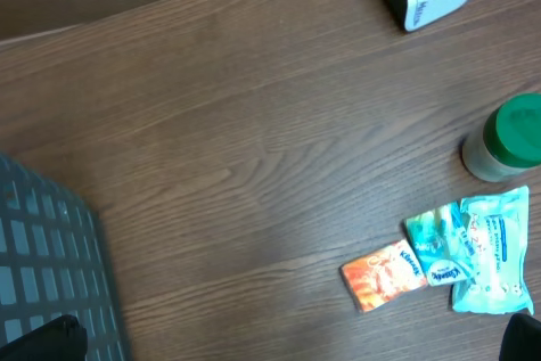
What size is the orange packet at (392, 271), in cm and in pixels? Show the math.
Physical size ≈ 7.3 cm
Edge pixels: (351, 290), (417, 261)
Apparent size = √((417 - 351)² + (290 - 261)²) = 72 px
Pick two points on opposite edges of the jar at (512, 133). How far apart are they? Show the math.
Physical size ≈ 6.2 cm
Edge pixels: (498, 108), (532, 168)
Apparent size = √((532 - 498)² + (168 - 108)²) = 69 px
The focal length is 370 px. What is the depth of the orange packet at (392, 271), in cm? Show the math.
Depth = focal length × physical size / apparent size = 370 × 7.3 / 72 = 37.5 cm
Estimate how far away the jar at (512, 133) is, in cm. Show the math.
Depth = focal length × physical size / apparent size = 370 × 6.2 / 69 = 33.2 cm
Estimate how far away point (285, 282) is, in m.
0.411
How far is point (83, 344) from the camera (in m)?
0.085
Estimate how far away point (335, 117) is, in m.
0.439
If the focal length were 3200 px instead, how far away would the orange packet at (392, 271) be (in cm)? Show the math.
Depth = focal length × physical size / apparent size = 3200 × 7.3 / 72 = 324.4 cm
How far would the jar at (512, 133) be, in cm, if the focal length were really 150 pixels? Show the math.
Depth = focal length × physical size / apparent size = 150 × 6.2 / 69 = 13.5 cm
